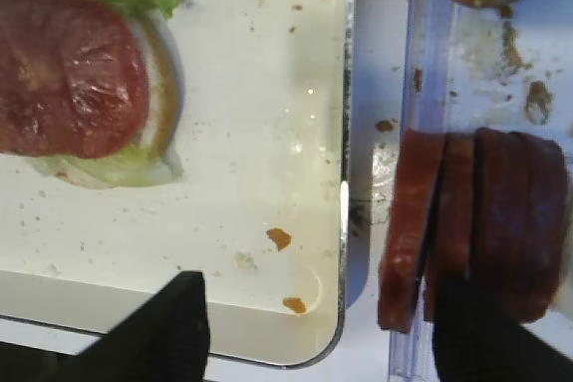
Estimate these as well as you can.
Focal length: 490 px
1. distance gripper fingertips→the meat patty at 74,81 (m)? A rough figure will do.
Around 0.13 m, I'd say.
2. How does the arm need to move the fingertips, in the gripper frame, to reach the tray at 262,145 (m)? A rough figure will do.
The move is 0.02 m left, 0.01 m up and 0.09 m forward.
